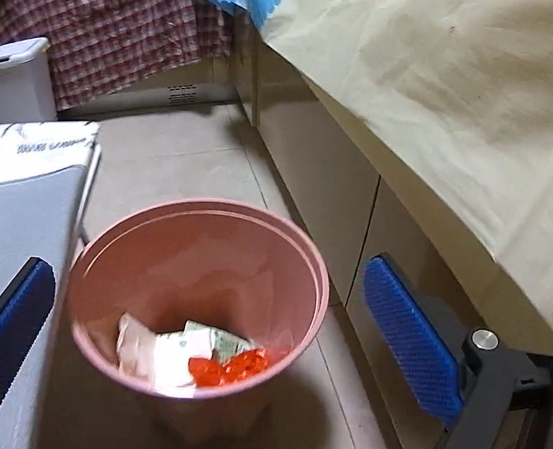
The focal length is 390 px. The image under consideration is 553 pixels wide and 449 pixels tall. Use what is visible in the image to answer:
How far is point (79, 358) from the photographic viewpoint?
540mm

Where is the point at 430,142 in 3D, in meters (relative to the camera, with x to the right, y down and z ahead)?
(0.090, -0.043, 0.205)

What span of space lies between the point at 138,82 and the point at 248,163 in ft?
1.745

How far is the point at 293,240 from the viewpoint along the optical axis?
0.418 meters

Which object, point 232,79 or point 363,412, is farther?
point 232,79

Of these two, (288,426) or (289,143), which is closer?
(288,426)

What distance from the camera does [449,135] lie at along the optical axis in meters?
0.192

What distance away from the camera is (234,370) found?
468 mm

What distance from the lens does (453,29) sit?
17.4 cm

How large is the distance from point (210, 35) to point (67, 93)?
1.722 ft

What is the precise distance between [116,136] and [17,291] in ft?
3.855

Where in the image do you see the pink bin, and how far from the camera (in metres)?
(201,308), 0.527 metres

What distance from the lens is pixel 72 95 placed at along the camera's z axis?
43.14 inches

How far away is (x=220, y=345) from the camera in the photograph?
1.568 ft

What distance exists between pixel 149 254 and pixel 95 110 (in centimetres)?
100.6

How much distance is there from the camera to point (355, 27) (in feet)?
0.919

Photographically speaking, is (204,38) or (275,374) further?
(204,38)

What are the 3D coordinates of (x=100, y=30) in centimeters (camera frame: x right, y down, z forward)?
(-54.4, -60.6, 100.5)
